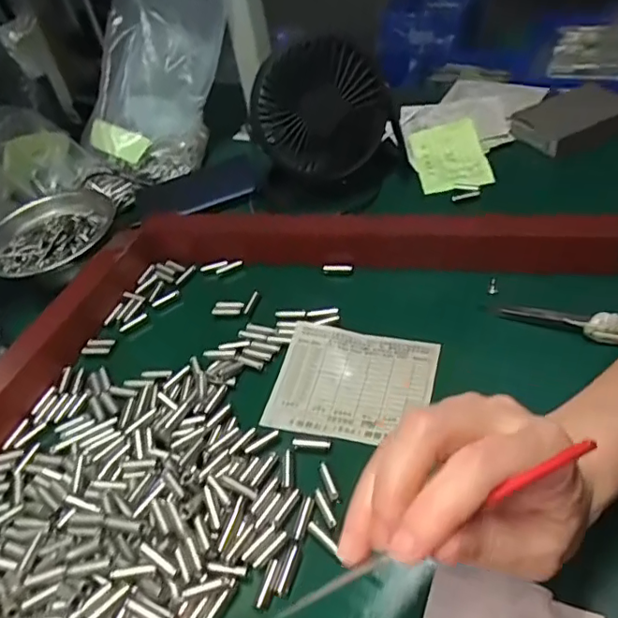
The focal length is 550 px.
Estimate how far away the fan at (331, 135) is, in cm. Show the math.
Edge pixels: (325, 35), (325, 213)
Actual size ≈ 17.7 cm
Size in pixels = 213 − 35 = 178 px
Depth = focal length × actual size ÷ size in pixels = 550 × 17.7 ÷ 178 = 54.7 cm
